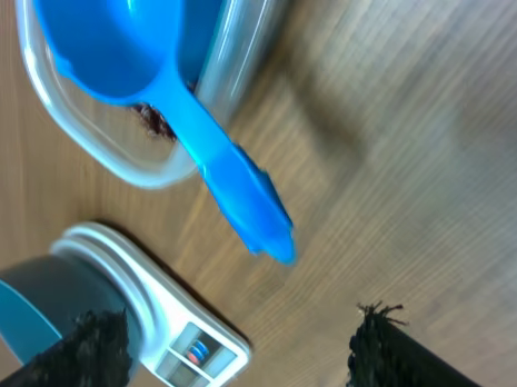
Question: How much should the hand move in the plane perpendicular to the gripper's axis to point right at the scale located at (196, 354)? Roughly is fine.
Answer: 2 inches to the left and 8 inches down to line up with the scale.

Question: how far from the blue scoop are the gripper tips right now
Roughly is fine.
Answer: The fingertips are 7 inches from the blue scoop.

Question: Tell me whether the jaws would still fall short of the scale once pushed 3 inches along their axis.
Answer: Yes

